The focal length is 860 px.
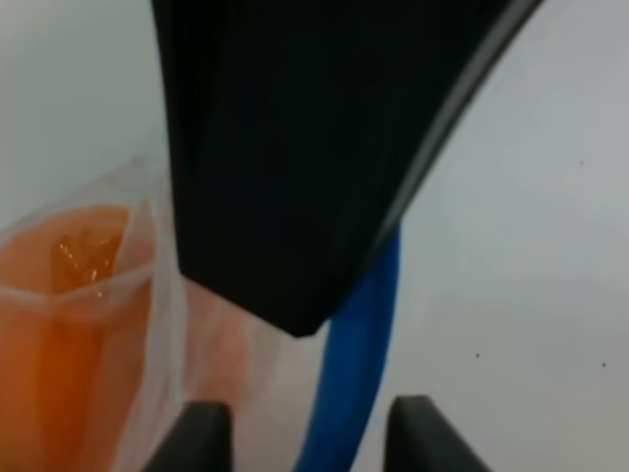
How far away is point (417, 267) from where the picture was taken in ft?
0.756

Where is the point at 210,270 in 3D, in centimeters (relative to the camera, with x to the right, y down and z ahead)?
(-1.5, 0.5, 12.1)

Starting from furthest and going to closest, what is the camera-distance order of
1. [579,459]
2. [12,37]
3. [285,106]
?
1. [12,37]
2. [579,459]
3. [285,106]

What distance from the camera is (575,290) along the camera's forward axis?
8.25 inches

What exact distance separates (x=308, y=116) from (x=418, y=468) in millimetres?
42

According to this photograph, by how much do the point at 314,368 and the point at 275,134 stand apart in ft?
0.453

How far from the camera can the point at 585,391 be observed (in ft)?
0.652

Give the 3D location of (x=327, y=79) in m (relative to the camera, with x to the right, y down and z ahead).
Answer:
(0.001, -0.017, 0.094)

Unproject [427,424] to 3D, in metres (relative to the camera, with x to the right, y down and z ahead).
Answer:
(0.014, 0.024, 0.111)

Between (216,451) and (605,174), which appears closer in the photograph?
(216,451)

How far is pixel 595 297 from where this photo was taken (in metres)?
0.207

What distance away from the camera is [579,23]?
241 millimetres

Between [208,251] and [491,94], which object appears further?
[491,94]

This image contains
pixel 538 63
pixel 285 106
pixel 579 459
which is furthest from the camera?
pixel 538 63

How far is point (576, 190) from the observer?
0.220 meters

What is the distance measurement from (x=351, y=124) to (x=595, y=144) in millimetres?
144

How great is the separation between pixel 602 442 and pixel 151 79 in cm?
20.0

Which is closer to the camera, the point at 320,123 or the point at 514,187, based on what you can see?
the point at 320,123

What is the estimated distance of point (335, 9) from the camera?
0.089 m

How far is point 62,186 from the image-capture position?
31.0 centimetres

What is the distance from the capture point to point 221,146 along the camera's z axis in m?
0.105

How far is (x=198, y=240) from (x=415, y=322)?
116 mm
